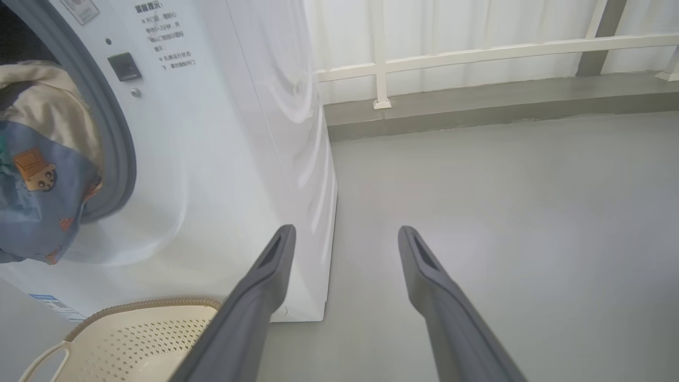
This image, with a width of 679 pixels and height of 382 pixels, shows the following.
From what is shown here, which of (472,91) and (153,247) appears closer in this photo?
(153,247)

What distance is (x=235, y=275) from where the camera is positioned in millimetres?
406

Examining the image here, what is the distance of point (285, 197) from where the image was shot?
339 millimetres

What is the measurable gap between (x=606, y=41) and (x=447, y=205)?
3.263 ft

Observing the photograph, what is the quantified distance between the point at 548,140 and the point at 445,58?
0.496 m

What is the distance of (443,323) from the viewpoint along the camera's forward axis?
2.72 inches

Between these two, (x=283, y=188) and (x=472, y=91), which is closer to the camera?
(x=283, y=188)

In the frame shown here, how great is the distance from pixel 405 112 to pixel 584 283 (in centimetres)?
82.6

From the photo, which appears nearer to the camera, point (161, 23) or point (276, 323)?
point (161, 23)

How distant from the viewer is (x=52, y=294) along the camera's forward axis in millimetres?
500

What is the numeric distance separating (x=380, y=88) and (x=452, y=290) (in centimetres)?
116.9

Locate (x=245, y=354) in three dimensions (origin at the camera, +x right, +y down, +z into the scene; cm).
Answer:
(-2.1, 3.3, 6.0)

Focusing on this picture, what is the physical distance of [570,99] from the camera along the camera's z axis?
94.9 centimetres

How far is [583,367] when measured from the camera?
1.274ft

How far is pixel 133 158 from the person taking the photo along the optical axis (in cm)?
29.8

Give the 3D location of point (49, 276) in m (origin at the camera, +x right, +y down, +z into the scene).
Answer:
(-0.521, 0.115, 0.450)

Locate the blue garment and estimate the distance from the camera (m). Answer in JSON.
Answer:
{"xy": [42, 212], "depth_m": 0.320}

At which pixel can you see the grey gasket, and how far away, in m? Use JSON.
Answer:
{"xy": [114, 148], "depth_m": 0.285}

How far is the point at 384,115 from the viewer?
42.64 inches
